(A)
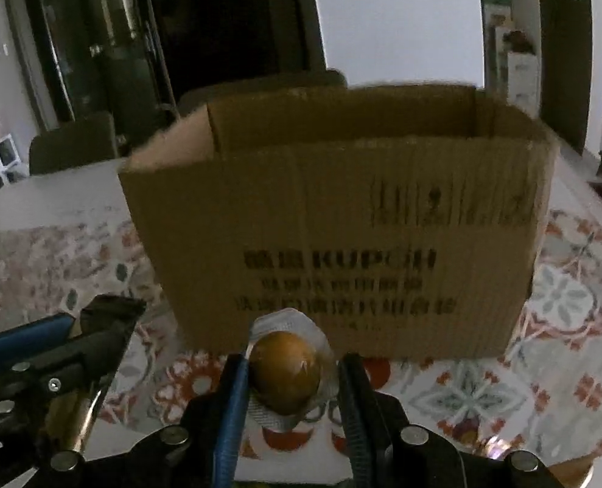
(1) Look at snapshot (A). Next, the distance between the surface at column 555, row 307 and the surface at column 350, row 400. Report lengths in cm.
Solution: I'd say 24.7 cm.
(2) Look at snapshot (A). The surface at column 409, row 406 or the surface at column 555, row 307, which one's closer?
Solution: The surface at column 409, row 406 is the nearer one.
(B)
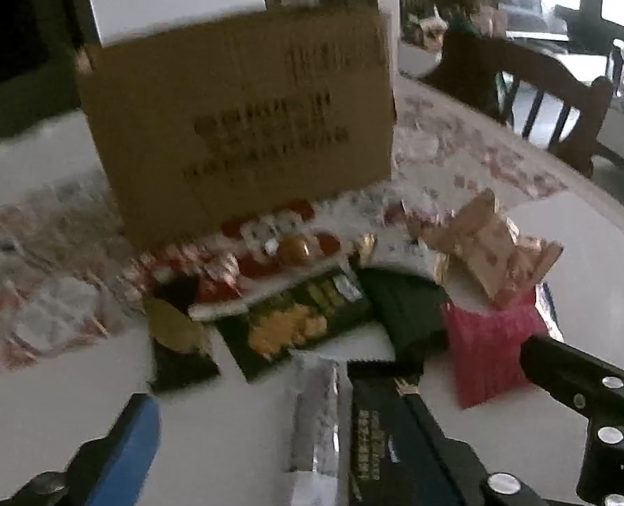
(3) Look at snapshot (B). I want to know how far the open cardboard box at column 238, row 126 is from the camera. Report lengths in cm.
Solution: Approximately 28.7 cm.
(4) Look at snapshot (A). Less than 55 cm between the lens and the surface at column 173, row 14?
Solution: No
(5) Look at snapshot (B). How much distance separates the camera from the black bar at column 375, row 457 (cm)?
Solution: Depth: 17.8 cm.
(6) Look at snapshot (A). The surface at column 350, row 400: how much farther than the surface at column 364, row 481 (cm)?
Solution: 2.4 cm farther.
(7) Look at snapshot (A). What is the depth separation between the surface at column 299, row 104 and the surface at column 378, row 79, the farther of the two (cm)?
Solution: Close to 99.8 cm.
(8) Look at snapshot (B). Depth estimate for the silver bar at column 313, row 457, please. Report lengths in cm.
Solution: Maybe 17.5 cm.
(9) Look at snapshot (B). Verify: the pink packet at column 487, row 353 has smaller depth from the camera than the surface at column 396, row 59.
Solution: Yes
